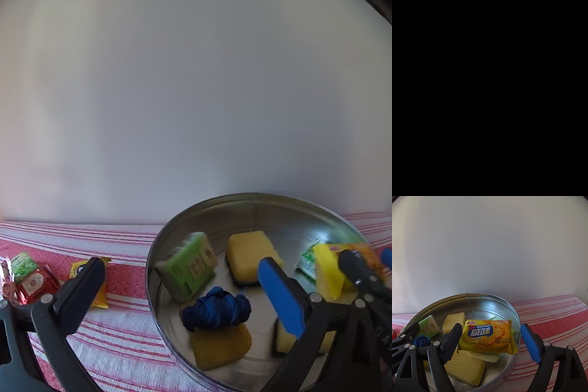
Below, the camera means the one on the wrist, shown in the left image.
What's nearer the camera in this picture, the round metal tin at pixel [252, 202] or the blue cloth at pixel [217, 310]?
The blue cloth.

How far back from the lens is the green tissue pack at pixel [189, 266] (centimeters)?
Approx. 18cm.

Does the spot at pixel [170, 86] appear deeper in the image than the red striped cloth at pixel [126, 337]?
Yes.

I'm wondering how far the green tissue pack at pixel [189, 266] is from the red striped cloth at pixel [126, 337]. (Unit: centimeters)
Approx. 10cm.

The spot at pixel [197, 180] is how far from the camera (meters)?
Approx. 0.29m.

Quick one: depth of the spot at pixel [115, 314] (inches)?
Approx. 6in.

